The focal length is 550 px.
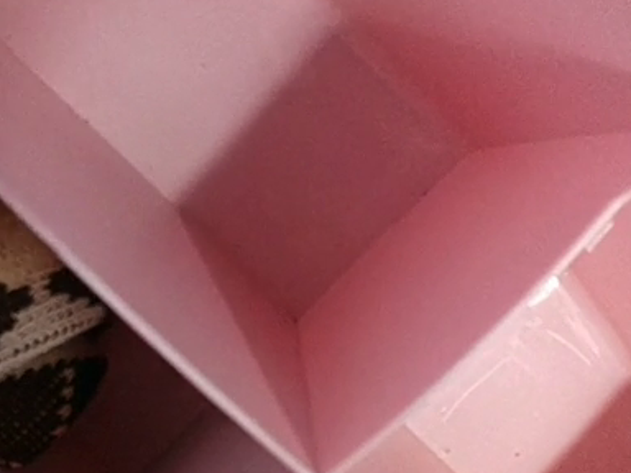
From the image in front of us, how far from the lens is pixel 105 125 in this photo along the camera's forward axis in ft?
0.378

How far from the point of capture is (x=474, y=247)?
0.252 ft

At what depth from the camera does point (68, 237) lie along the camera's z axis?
0.054 metres

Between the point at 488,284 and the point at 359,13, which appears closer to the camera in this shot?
the point at 488,284

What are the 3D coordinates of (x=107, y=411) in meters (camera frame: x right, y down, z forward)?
(-0.050, 0.041, 0.121)

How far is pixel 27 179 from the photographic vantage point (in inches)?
2.26

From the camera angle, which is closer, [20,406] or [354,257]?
[20,406]

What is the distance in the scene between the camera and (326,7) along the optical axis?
0.372ft

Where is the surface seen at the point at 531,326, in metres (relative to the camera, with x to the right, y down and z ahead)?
(0.053, 0.021, 0.127)

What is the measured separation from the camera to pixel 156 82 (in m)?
0.115

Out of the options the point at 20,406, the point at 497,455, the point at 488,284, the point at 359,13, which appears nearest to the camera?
the point at 488,284

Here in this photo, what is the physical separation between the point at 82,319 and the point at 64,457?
49mm

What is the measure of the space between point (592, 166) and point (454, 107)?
0.046 metres

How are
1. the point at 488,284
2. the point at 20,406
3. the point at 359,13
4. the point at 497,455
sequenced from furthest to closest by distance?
the point at 497,455 → the point at 359,13 → the point at 20,406 → the point at 488,284

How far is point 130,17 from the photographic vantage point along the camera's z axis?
4.44 inches

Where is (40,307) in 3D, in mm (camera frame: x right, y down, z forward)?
(-42, 10, 76)

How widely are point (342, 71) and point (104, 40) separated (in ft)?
0.174

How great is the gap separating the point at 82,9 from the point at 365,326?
9.3 cm

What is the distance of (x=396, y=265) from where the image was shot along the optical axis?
0.099 metres

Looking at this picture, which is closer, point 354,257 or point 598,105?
point 598,105

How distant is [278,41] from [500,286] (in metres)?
0.078

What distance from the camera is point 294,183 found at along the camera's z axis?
0.120 m

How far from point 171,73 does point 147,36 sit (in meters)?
0.010
